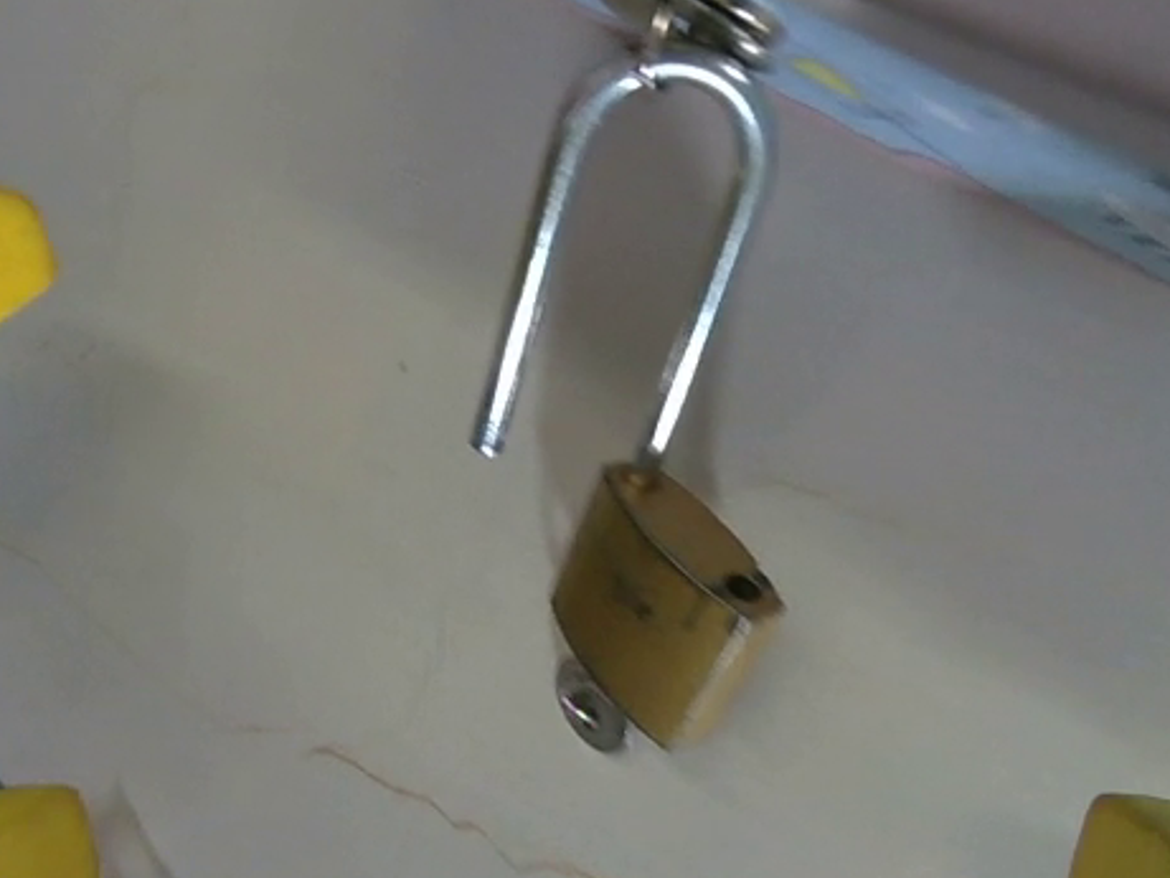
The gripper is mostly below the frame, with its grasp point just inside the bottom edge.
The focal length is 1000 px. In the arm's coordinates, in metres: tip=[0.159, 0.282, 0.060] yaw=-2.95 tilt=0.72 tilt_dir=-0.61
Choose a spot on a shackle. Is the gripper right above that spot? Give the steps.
Shackle: pixel (681, 64)
Spot straight below the gripper: (776, 738)
Offset right in the picture: about 0.006 m (as if seen from straight overhead; perspective puts the point's pixel left of the landing spot)
Offset up in the picture: about 0.076 m
Picture right, in the arm's axes = (cos(yaw), sin(yaw)) = (cos(-2.95), sin(-2.95)) = (-0.982, -0.190)
Picture up, in the arm's axes = (-sin(yaw), cos(yaw)) = (0.190, -0.982)
Move = offset right * picture right + offset up * picture up = 0.006 * (-0.982, -0.190) + 0.076 * (0.190, -0.982) = (0.009, -0.076) m
New position = tip + move = (0.159, 0.282) + (0.009, -0.076) = (0.168, 0.206) m
Distance to move = sqrt(0.009^2 + (-0.076)^2) = 0.077 m
Lined up (within 0.02 m)? 0.077 >= 0.02, so no
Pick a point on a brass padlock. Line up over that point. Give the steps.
Brass padlock: pixel (663, 600)
Spot straight below the gripper: (776, 738)
Offset right in the picture: about -0.007 m
Offset up in the picture: about 0.020 m
Picture right, in the arm's axes = (cos(yaw), sin(yaw)) = (cos(-2.95), sin(-2.95)) = (-0.982, -0.190)
Picture up, in the arm's axes = (-sin(yaw), cos(yaw)) = (0.190, -0.982)
Move = offset right * picture right + offset up * picture up = -0.007 * (-0.982, -0.190) + 0.020 * (0.190, -0.982) = (0.011, -0.018) m
New position = tip + move = (0.159, 0.282) + (0.011, -0.018) = (0.170, 0.264) m
Distance to move = sqrt(0.011^2 + (-0.018)^2) = 0.021 m
Lined up before moving (within 0.02 m)? 0.021 >= 0.02, so no
